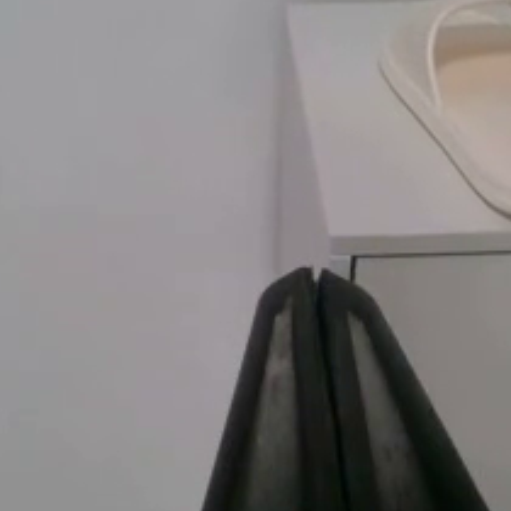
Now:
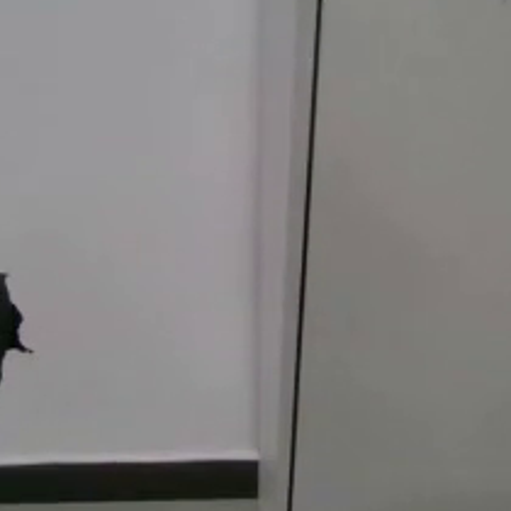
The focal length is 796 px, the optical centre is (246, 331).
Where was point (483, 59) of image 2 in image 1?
out of view
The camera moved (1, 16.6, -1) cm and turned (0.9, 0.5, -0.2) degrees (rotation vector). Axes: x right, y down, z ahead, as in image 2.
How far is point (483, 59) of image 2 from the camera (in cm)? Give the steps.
Same point in image 1: out of view, so can't triangulate
Depth by eye ≈ 40.7 cm
